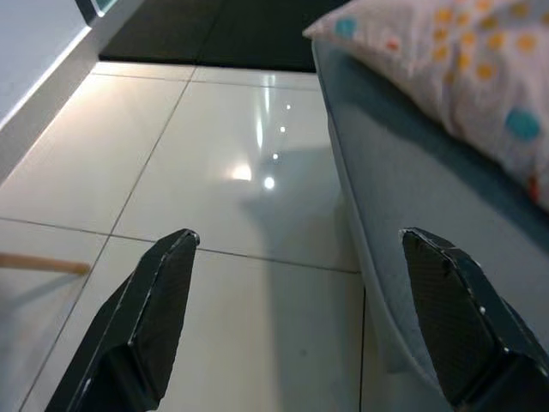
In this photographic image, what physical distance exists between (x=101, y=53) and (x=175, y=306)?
54.48 inches

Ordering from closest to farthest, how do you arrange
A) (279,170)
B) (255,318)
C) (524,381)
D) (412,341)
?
(524,381)
(412,341)
(255,318)
(279,170)

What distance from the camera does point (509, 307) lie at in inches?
2.96

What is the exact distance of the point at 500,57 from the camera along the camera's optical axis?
313mm

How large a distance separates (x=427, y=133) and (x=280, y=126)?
0.622m

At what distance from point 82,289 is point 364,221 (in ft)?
2.155

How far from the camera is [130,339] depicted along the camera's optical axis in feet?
0.221

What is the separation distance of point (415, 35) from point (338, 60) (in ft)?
0.454

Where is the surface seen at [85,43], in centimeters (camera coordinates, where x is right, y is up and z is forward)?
(-62.0, 53.0, 115.5)

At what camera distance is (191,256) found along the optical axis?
0.351 ft

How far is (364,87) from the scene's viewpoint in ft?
1.457

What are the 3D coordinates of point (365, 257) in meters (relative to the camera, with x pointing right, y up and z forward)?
(0.093, -0.054, 0.357)

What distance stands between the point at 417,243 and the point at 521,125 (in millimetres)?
279

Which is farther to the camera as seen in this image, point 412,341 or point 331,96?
point 331,96

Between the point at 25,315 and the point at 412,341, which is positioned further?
the point at 25,315

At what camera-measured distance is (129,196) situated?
874mm

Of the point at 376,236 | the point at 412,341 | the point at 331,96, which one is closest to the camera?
the point at 412,341

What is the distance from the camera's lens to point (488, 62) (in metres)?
0.318

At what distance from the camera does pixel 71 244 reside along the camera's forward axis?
811 millimetres

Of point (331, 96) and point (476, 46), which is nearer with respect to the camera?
point (476, 46)

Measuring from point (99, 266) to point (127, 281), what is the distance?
2.602 ft

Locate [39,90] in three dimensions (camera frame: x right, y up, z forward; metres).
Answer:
(-0.674, 0.327, 1.009)

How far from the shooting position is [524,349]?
2.58 inches
